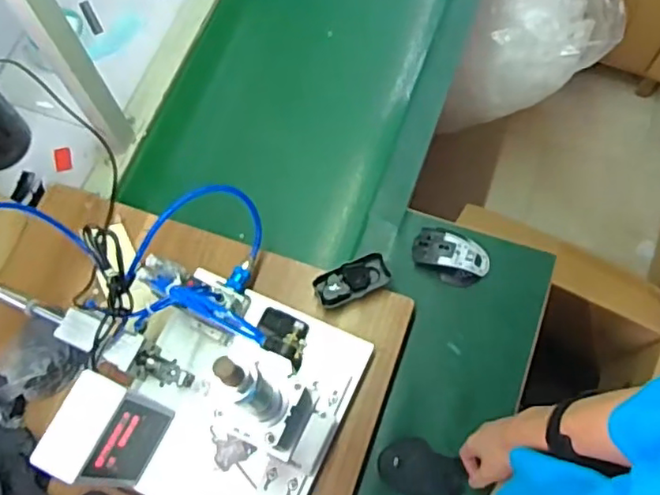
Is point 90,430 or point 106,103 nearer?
point 90,430

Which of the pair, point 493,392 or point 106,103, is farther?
point 106,103

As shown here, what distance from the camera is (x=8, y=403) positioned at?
2.736 feet

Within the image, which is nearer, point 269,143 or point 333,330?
point 333,330

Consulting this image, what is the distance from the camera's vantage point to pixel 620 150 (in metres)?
1.907

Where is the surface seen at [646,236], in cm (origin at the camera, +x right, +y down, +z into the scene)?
(97.3, -3.1, 186.7)

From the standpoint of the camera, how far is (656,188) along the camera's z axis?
6.205 feet

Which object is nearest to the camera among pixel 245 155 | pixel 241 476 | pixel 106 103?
pixel 241 476

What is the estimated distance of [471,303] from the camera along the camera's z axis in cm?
91.3

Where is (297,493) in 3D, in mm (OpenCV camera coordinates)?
(-41, 318, 779)

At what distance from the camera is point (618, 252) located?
1.837m

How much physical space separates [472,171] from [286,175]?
0.902 m

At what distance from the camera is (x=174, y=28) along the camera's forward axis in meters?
1.161

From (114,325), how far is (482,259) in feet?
1.737

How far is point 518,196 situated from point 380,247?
3.426ft

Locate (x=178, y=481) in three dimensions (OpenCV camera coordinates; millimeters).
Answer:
(-197, 307, 797)

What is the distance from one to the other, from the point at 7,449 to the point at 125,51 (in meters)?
0.690

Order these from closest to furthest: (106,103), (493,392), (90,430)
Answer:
(90,430) → (493,392) → (106,103)

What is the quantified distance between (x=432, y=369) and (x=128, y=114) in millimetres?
653

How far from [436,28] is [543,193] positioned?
91.7cm

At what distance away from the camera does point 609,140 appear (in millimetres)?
1909

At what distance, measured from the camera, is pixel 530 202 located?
187.4 cm

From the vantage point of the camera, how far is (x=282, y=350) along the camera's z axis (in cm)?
54.1
